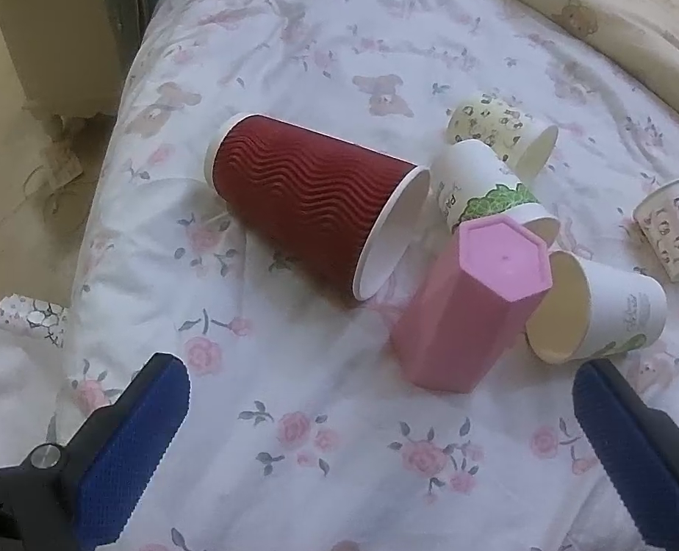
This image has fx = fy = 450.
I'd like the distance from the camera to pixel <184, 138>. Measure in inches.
about 12.0 inches

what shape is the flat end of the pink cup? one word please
hexagon

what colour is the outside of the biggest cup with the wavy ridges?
dark red

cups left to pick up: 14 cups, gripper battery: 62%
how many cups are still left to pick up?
there are 14 cups left to pick up.

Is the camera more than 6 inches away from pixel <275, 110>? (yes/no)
yes

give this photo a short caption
assorted cups on a floral bedsheet

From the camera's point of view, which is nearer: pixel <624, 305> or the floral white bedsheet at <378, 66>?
pixel <624, 305>

